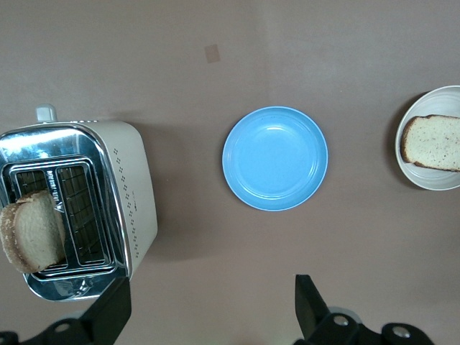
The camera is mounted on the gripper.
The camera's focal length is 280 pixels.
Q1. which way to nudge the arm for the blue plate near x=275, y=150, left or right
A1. Right.

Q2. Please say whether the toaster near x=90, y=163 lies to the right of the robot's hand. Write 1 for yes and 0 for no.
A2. 0

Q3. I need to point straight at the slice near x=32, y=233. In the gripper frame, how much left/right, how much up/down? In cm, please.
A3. Left 24.2 cm and down 2.7 cm.

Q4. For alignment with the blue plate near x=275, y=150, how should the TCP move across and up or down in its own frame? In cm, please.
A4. Right 9.3 cm and up 7.7 cm.

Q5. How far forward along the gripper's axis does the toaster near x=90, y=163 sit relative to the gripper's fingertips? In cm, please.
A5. 19.6 cm.

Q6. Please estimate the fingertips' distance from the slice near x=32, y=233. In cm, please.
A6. 30.4 cm.

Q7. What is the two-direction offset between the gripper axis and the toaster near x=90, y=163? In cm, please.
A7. Left 17.2 cm and up 6.1 cm.

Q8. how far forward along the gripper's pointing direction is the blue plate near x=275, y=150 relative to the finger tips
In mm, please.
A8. 379 mm.

